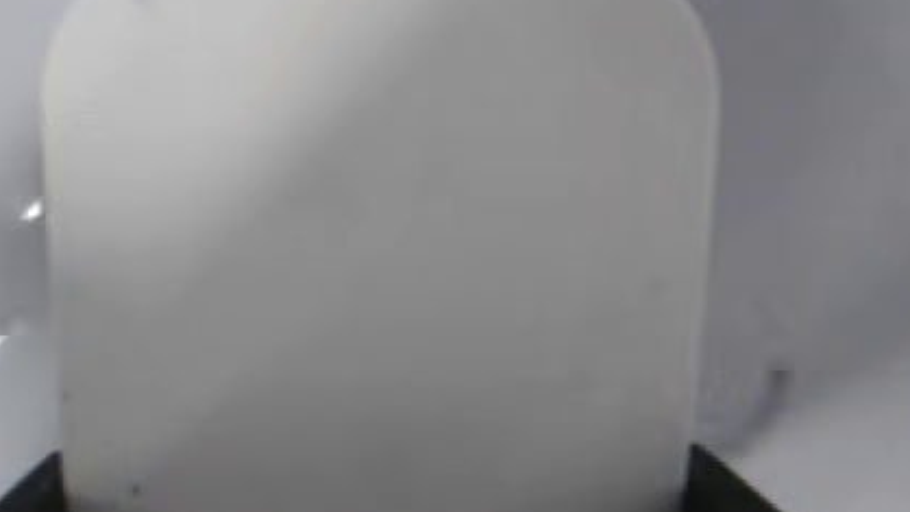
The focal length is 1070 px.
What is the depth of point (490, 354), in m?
0.103
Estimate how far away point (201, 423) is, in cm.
10.4
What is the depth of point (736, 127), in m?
0.135
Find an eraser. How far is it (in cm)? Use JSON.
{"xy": [377, 404], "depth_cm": 10.4}
